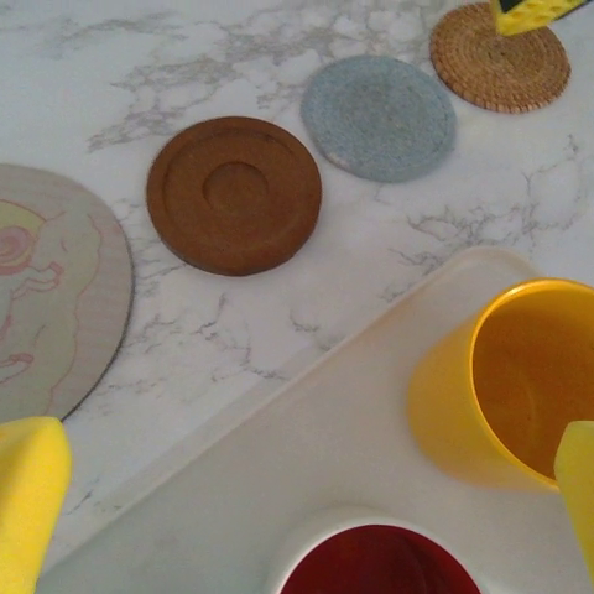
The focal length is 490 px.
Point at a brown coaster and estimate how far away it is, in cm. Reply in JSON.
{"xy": [233, 185], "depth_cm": 30.6}
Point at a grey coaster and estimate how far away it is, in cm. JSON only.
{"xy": [379, 118], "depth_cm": 33.5}
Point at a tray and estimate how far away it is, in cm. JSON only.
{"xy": [329, 444], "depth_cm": 25.8}
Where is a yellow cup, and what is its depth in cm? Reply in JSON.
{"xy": [552, 355], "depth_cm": 23.8}
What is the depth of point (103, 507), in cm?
24.2
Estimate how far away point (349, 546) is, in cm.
23.4
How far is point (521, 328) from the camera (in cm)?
23.5
